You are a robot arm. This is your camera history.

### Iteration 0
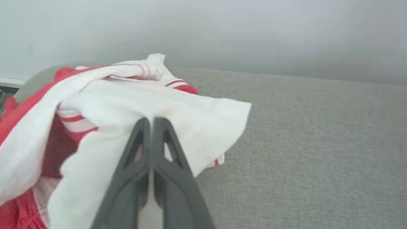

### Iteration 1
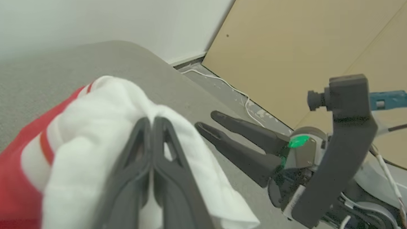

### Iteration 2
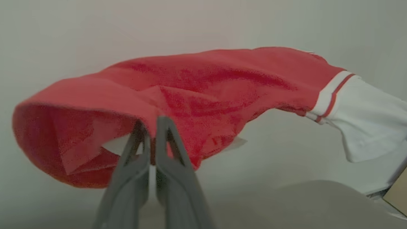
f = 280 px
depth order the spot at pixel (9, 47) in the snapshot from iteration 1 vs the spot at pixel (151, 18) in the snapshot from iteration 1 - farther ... The spot at pixel (151, 18) in the snapshot from iteration 1
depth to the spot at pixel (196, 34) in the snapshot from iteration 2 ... 378 mm
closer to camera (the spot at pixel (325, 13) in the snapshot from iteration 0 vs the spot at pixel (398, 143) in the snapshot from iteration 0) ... The spot at pixel (398, 143) in the snapshot from iteration 0
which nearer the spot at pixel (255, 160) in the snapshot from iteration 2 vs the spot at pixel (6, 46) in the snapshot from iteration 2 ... The spot at pixel (6, 46) in the snapshot from iteration 2
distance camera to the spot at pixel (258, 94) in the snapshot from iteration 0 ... 307 mm
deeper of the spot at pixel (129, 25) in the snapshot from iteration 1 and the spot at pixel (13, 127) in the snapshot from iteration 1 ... The spot at pixel (129, 25) in the snapshot from iteration 1
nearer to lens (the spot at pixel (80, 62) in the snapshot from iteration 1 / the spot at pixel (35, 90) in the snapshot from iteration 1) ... The spot at pixel (35, 90) in the snapshot from iteration 1
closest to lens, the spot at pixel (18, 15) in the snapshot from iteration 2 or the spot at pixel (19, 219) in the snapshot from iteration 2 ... The spot at pixel (18, 15) in the snapshot from iteration 2
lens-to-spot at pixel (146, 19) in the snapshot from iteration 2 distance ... 327 mm
